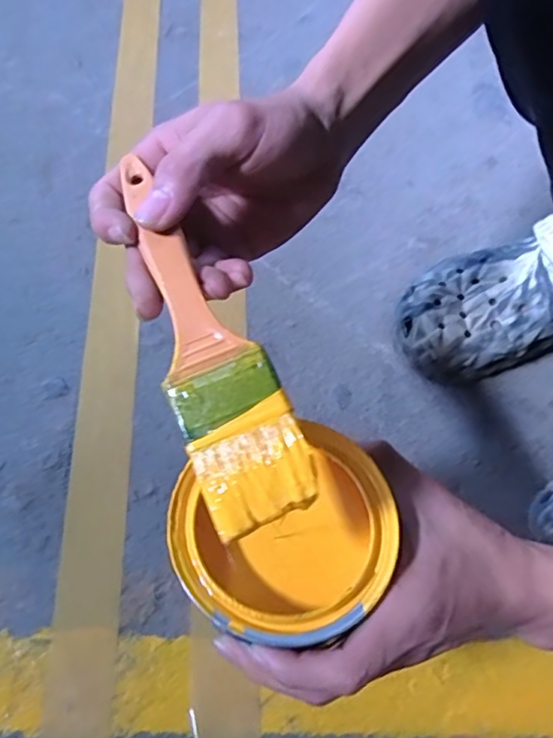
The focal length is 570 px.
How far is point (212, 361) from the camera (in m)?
0.24
